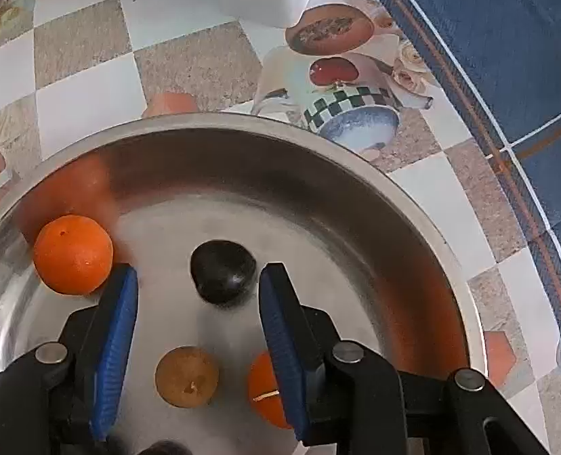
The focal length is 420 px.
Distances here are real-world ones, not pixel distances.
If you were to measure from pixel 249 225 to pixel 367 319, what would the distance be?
67 mm

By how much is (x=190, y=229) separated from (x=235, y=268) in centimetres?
3.7

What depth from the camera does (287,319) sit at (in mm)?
96

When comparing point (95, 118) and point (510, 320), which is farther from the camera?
point (95, 118)

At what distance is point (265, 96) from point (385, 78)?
6.6 cm

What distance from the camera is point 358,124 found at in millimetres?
200

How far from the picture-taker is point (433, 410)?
7.7 cm

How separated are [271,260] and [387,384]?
0.111 m

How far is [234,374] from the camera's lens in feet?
0.560

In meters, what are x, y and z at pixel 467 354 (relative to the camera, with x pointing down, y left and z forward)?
(0.048, -0.071, 0.139)

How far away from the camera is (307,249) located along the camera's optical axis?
0.182 metres

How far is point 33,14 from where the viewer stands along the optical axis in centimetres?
23.2

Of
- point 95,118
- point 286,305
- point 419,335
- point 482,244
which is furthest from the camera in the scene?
point 95,118

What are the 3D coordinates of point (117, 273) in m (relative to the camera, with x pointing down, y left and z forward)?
(0.014, 0.045, 0.109)

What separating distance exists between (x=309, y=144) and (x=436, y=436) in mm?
118

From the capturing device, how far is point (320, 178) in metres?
0.168

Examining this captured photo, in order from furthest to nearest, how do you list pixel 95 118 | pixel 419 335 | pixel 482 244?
pixel 95 118 → pixel 482 244 → pixel 419 335

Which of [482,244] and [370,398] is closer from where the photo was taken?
[370,398]

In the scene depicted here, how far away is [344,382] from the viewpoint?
0.080 meters

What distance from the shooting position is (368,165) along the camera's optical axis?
0.159 metres

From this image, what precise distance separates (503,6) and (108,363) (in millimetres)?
293

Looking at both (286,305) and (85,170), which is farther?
(85,170)

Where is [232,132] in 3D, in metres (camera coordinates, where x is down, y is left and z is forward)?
(-0.039, 0.020, 0.166)
